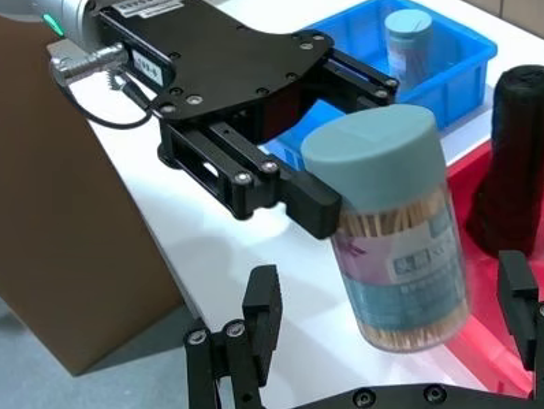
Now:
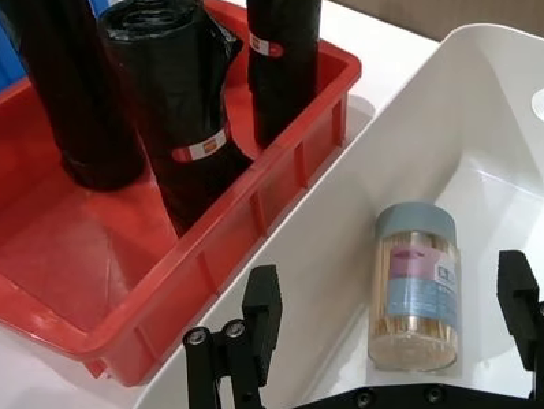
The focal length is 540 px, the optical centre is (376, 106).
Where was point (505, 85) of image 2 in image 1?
out of view
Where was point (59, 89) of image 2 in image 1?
[513, 178]
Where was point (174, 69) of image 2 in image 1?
out of view
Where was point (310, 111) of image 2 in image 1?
out of view
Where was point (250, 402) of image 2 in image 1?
on the gripper
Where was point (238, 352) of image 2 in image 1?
on the gripper
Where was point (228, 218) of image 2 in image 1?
out of view
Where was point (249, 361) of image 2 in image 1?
on the gripper
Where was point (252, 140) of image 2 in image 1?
out of view
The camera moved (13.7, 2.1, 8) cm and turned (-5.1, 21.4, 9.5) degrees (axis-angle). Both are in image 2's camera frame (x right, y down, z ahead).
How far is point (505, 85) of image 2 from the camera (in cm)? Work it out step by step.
Match in image 1: out of view, so can't triangulate
Depth by eye ≈ 36.0 cm
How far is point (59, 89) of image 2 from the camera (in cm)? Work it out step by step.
Match in image 1: (513, 178)
Lens distortion: small
Without the rotation = (513, 178) rotated by (5.1, -21.4, -9.5) degrees = (314, 122)
Shift in x = 314 - 59 = 255 px
Pixels from centre = 314 - 376 = -62 px
Depth = (focal length * move right - pixels from centre * move ahead) / shift = (540 * 13.7 - (-62) * 8) / 255 = (7398 - (-496)) / 255 = 7894 / 255 = 31.0 cm
